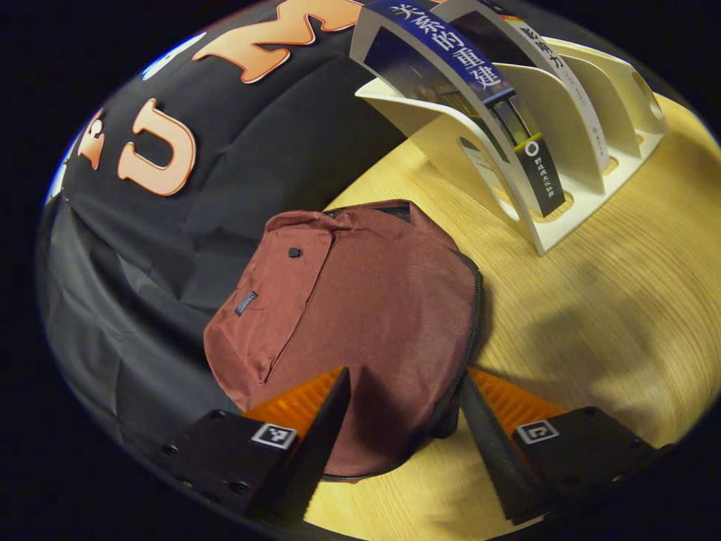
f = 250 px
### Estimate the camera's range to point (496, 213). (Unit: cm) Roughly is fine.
21

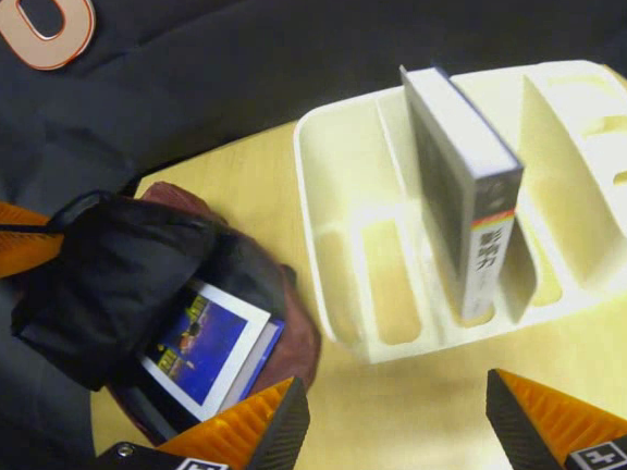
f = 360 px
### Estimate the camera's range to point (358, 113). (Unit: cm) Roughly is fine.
32

